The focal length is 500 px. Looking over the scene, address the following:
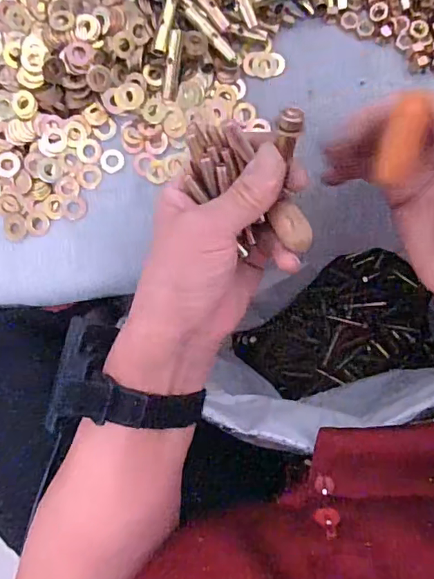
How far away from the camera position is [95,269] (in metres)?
0.35

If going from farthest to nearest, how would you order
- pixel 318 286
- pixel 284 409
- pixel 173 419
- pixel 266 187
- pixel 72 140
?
pixel 318 286
pixel 284 409
pixel 72 140
pixel 173 419
pixel 266 187

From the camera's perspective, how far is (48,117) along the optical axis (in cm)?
32.7

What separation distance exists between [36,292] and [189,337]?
0.424 feet

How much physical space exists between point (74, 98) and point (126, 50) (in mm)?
47

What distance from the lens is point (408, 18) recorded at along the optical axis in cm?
32.3

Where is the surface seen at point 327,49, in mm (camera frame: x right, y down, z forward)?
(75, -165, 334)

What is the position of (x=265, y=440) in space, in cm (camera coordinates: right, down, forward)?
(3.4, 10.7, 36.5)

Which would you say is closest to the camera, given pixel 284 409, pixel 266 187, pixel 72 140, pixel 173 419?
pixel 266 187

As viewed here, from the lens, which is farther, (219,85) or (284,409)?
(284,409)

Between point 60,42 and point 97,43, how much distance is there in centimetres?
2.3

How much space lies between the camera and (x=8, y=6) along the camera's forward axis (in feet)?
1.01

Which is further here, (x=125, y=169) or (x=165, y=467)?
(x=125, y=169)

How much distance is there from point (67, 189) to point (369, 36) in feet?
0.76

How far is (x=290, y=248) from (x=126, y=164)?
0.476 feet

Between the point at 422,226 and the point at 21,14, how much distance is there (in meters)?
0.28

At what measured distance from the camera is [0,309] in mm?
349

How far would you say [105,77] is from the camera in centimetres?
32.6

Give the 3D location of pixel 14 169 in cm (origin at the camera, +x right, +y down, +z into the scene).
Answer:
(-13.7, -8.1, 33.1)

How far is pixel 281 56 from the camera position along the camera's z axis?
0.33 m

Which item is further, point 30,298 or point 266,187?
point 30,298

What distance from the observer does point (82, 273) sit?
1.135ft

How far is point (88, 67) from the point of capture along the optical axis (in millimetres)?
322
